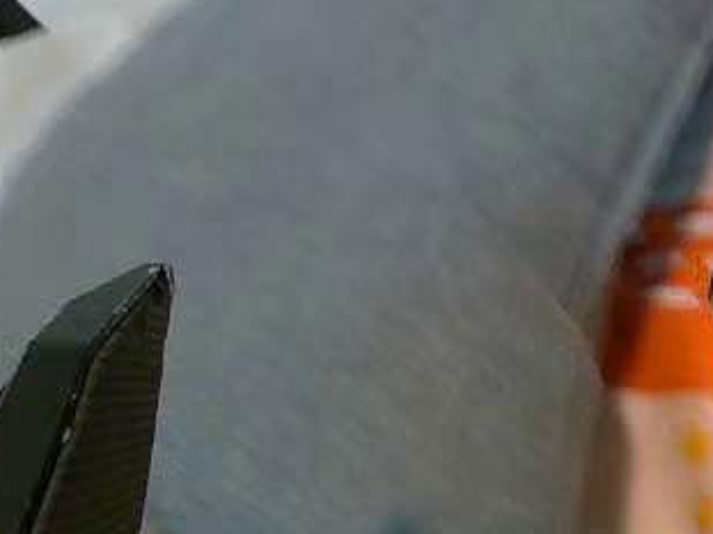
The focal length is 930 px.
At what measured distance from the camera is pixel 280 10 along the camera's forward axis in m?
0.288

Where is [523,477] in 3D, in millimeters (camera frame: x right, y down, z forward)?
(34, 43, 196)

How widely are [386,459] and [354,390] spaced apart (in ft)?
0.053

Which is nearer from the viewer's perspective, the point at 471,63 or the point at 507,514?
the point at 507,514

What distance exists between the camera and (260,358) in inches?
8.40

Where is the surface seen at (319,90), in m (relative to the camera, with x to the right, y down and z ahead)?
(-0.010, -0.049, 0.254)

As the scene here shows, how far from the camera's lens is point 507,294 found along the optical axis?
0.706 ft

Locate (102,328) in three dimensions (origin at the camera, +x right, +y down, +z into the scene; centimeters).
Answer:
(-2.5, 0.6, 9.3)

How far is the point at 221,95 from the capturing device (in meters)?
0.272

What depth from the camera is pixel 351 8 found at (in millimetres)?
271

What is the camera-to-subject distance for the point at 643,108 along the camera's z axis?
0.248 meters

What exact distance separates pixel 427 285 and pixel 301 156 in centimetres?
5.3

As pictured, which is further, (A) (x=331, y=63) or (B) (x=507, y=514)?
(A) (x=331, y=63)

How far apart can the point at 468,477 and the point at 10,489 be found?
132 millimetres

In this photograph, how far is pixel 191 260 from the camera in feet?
0.777

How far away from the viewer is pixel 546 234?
0.226 meters

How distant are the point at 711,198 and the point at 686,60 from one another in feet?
0.137

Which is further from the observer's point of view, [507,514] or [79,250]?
[79,250]

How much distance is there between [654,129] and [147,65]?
0.172 metres

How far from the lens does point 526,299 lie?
21.6cm
